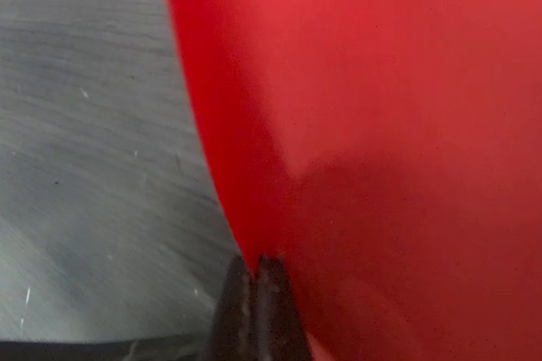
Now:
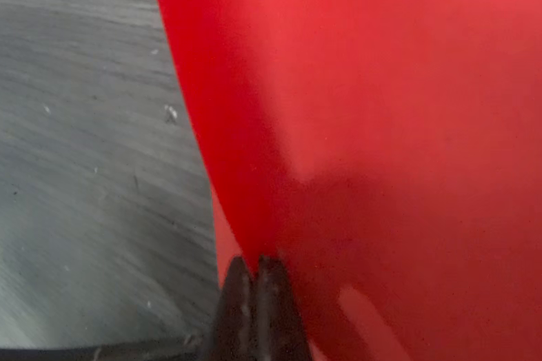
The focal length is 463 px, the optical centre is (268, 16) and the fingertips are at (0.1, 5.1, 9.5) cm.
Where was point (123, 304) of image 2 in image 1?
[169, 292]
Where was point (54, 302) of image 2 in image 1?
[99, 293]
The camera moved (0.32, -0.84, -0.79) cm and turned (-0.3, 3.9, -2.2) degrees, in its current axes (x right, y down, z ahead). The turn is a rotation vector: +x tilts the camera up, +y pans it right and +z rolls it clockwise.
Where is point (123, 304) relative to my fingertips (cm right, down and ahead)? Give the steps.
In image 1: (169, 292)
Lens distortion: small, but non-square pixels can throw off triangulation
Estimated depth ~ 13.5 cm
Right of the camera ~ -4.2 cm
Down from the camera ~ 7.8 cm
Offset = (right, down, depth) - fingertips = (-4.2, 7.8, 13.5) - (0.1, 5.1, 9.5) = (-4.3, 2.7, 4.0) cm
Between the fingers? no
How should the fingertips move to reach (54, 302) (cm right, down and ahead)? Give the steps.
In image 1: (99, 293)
Lens distortion: small, but non-square pixels can throw off triangulation
Estimated depth ~ 15.9 cm
Right of the camera ~ -7.3 cm
Down from the camera ~ 9.1 cm
Offset = (right, down, depth) - fingertips = (-7.3, 9.1, 15.9) - (0.1, 5.1, 9.5) = (-7.4, 4.0, 6.4) cm
Between the fingers? no
